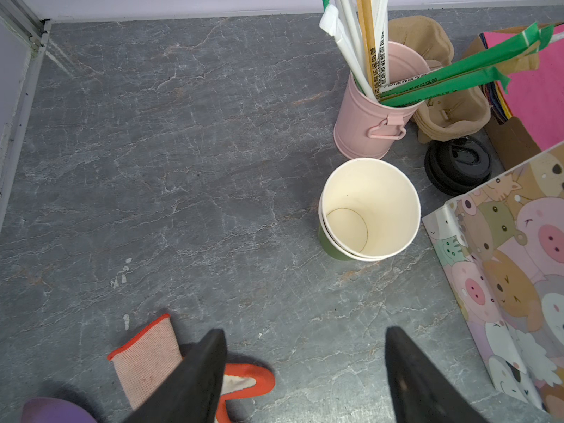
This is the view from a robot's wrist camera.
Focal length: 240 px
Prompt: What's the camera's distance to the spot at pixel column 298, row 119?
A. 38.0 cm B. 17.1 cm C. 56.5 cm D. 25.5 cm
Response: A.

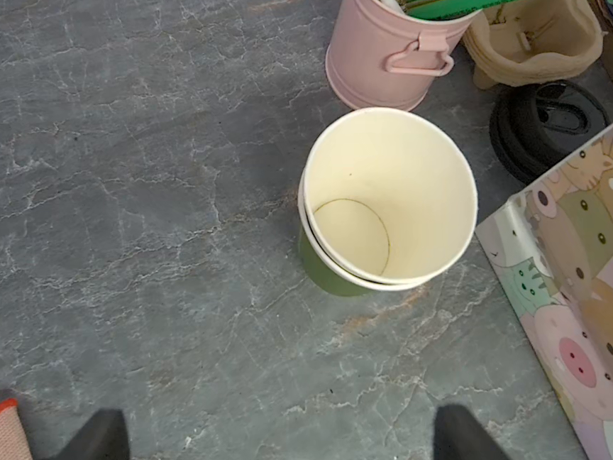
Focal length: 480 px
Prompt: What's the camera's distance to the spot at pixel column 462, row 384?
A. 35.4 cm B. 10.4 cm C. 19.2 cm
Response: A.

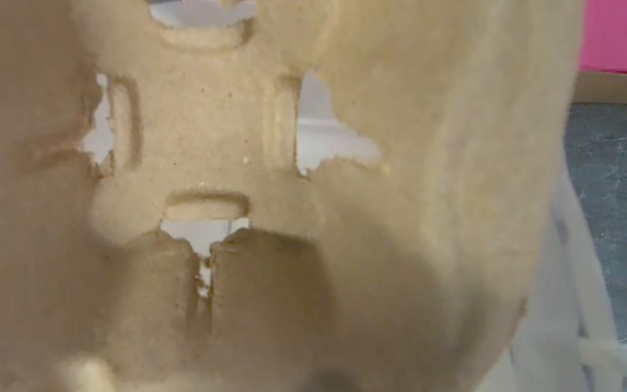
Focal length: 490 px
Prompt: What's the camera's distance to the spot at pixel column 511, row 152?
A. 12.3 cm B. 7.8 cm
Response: B.

